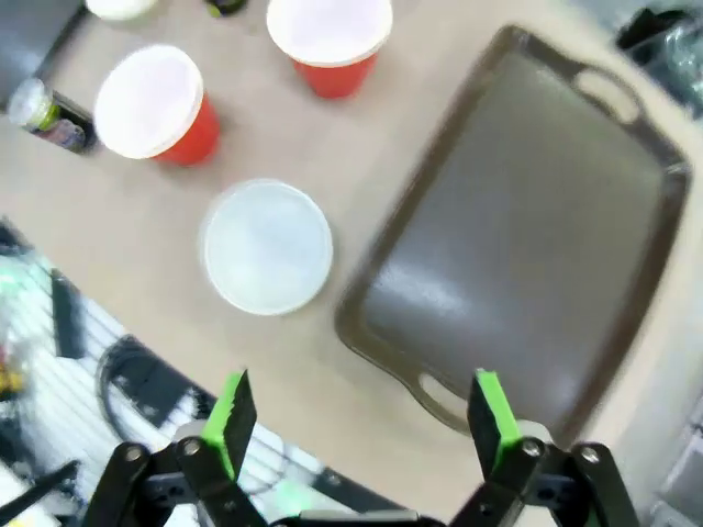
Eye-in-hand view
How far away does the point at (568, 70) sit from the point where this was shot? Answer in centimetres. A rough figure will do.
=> I'd estimate 35 cm.
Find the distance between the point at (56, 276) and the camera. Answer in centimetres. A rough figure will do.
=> Depth: 52 cm.
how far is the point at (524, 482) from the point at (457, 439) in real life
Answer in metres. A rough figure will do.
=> Approximately 0.31 m.
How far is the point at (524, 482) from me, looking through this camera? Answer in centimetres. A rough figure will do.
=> Roughly 9 cm.
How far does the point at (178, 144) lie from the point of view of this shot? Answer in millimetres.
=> The point at (178, 144) sits about 298 mm away.
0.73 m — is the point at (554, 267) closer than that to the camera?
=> Yes
